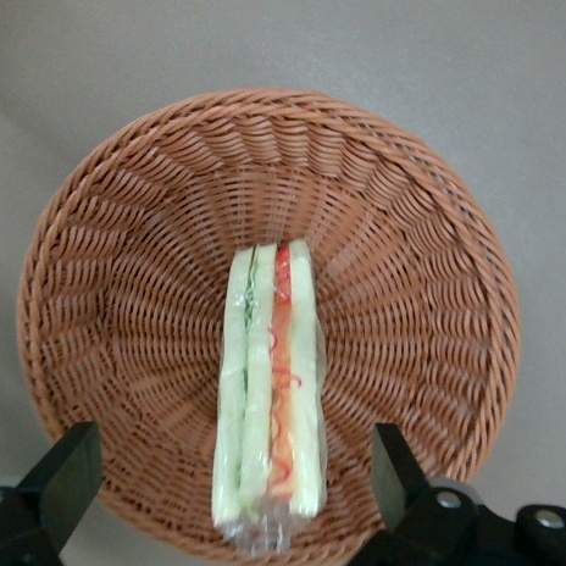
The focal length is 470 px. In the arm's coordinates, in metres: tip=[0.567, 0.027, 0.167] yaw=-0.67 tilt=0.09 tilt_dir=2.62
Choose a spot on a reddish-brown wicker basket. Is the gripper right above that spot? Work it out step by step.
Reddish-brown wicker basket: at (126, 287)
Spot straight below the gripper: (265, 352)
Error right in the picture ≈ -0.102 m
Error up in the picture ≈ 0.020 m
Picture right, in the arm's axes = (cos(yaw), sin(yaw)) = (cos(-0.67), sin(-0.67)) = (0.784, -0.621)
Picture up, in the arm's axes = (-sin(yaw), cos(yaw)) = (0.621, 0.784)
Move = error right * picture right + error up * picture up = -0.102 * (0.784, -0.621) + 0.020 * (0.621, 0.784) = (-0.068, 0.079) m
Goal = tip + move = (0.567, 0.027) + (-0.068, 0.079) = (0.499, 0.106) m
Length of the move = sqrt((-0.068)^2 + 0.079^2) = 0.104 m
Lined up (within 0.02 m)? 0.104 >= 0.02, so no
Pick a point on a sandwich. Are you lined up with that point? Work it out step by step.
Sandwich: at (270, 383)
Spot straight below the gripper: (265, 352)
Error right in the picture ≈ 0.004 m
Error up in the picture ≈ -0.013 m
Picture right, in the arm's axes = (cos(yaw), sin(yaw)) = (cos(-0.67), sin(-0.67)) = (0.784, -0.621)
Picture up, in the arm's axes = (-sin(yaw), cos(yaw)) = (0.621, 0.784)
Move = error right * picture right + error up * picture up = 0.004 * (0.784, -0.621) + (-0.013) * (0.621, 0.784) = (-0.005, -0.013) m
Goal = tip + move = (0.567, 0.027) + (-0.005, -0.013) = (0.562, 0.014) m
Length of the move = sqrt((-0.005)^2 + (-0.013)^2) = 0.014 m
Lined up (within 0.02 m)? 0.014 < 0.02, so yes
